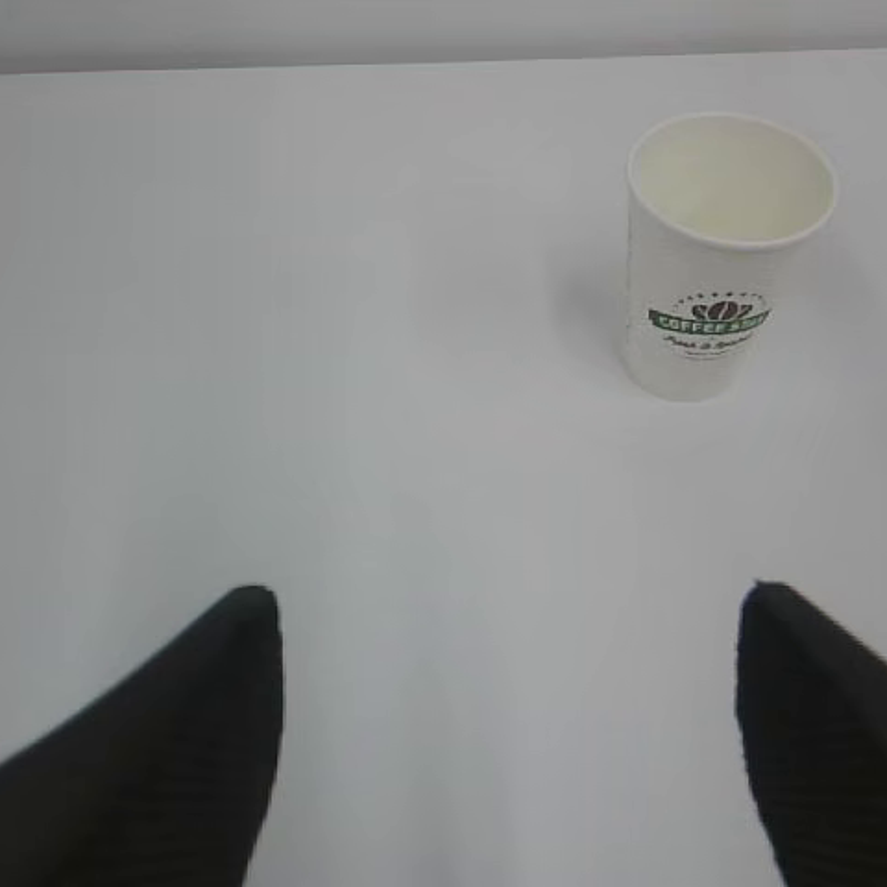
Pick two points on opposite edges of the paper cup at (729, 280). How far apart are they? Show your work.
True size ≈ 12.3 cm
Endpoints: (728, 382), (733, 114)
Size in pixels = √((733 − 728)² + (382 − 114)²) = 268 px
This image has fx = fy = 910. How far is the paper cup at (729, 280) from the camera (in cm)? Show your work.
Distance from the camera = focal length × true size ÷ size in pixels = 910 × 12.3 ÷ 268 = 41.8 cm
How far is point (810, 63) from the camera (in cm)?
63.3
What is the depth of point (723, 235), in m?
0.44
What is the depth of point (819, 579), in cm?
38.9
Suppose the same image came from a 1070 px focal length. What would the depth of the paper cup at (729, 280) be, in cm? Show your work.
Distance from the camera = focal length × true size ÷ size in pixels = 1070 × 12.3 ÷ 268 = 49.1 cm
